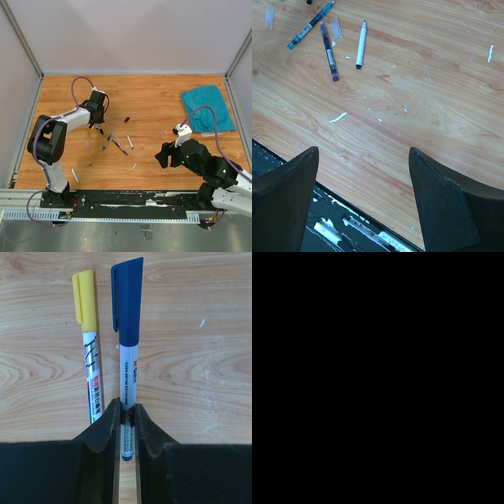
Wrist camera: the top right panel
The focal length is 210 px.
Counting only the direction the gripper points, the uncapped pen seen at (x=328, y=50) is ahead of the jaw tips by 0.249 meters.
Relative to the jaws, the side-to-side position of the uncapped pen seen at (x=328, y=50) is 0.058 meters left.
